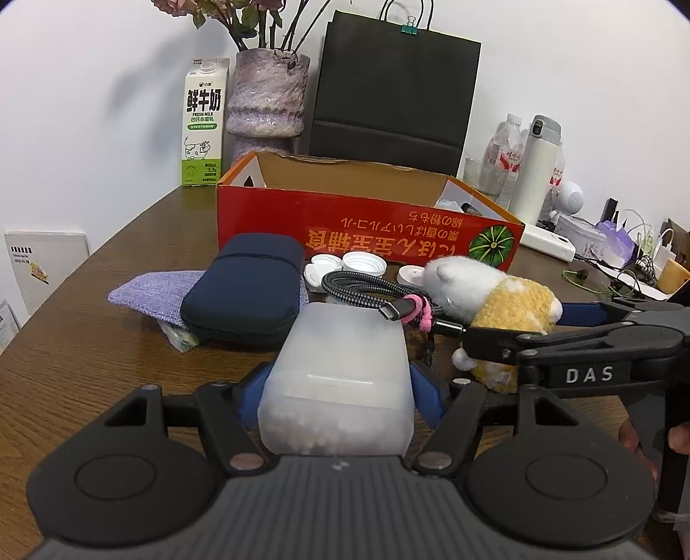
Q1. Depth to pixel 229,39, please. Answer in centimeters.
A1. Roughly 45.5 centimeters.

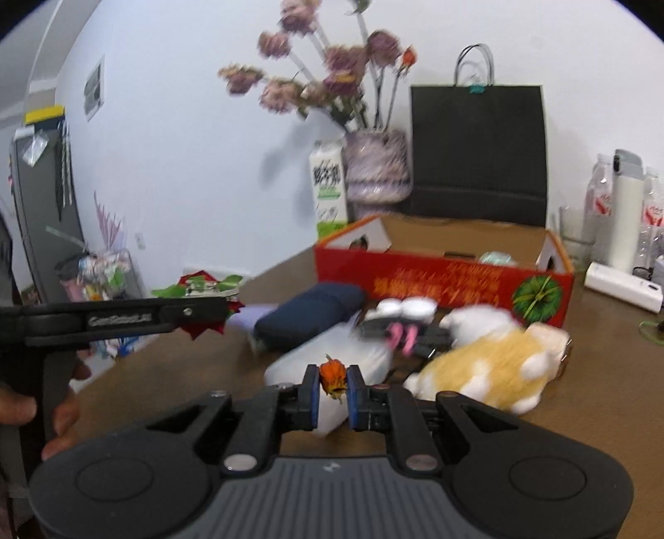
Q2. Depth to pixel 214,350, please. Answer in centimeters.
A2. Roughly 32.7 centimeters.

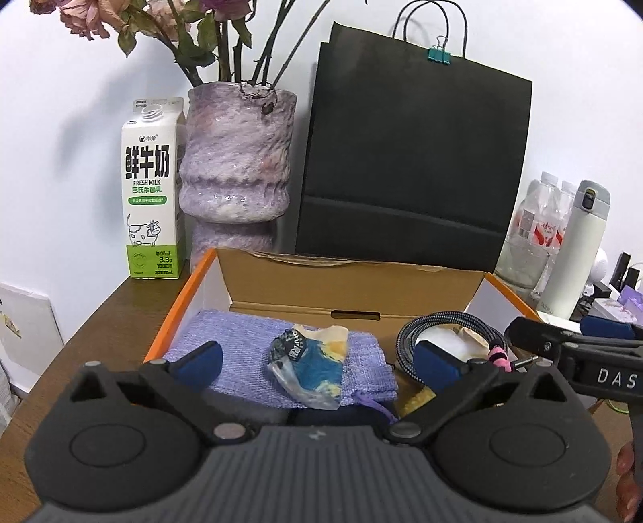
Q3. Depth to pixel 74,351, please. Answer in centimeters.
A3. Roughly 21.3 centimeters.

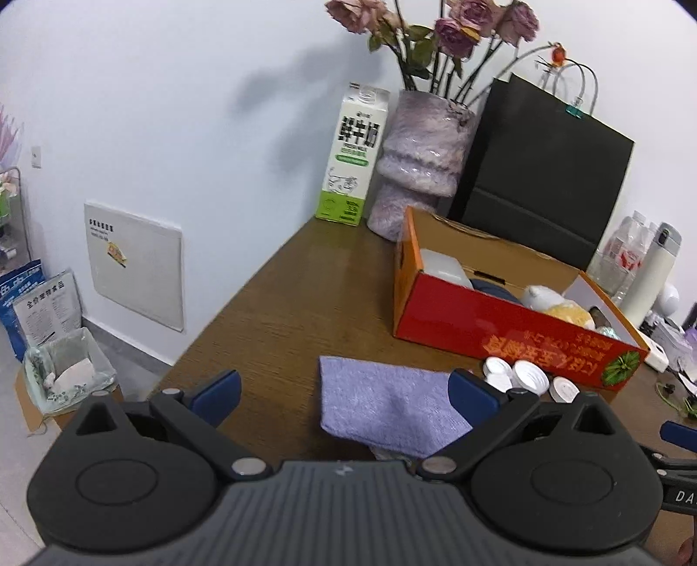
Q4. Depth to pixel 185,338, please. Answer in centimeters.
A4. Roughly 90.2 centimeters.

